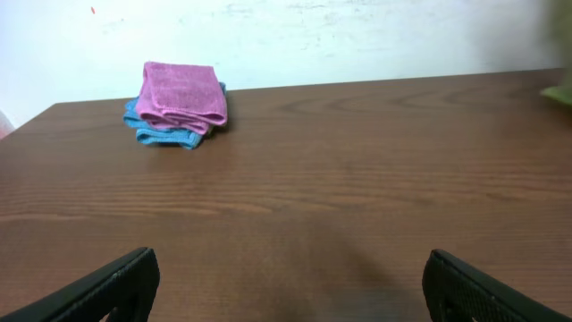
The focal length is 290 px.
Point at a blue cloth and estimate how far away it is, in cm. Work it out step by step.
Pixel: (149, 135)
Opposite edges: (126, 112), (187, 149)
Size in the image = √((187 − 126)² + (149 − 112)²) = 71 px
True size ≈ 10.3 cm
Distance = focal length × true size ÷ size in the image = 290 × 10.3 ÷ 71 = 42.1 cm
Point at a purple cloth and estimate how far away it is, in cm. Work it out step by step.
Pixel: (181, 102)
Opposite edges: (139, 95), (225, 101)
Size in the image = √((225 − 139)² + (101 − 95)²) = 86 px
True size ≈ 12.2 cm
Distance = focal length × true size ÷ size in the image = 290 × 12.2 ÷ 86 = 41.1 cm
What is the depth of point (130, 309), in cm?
8.3
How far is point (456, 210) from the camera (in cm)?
30.8
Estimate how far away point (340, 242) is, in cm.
28.9
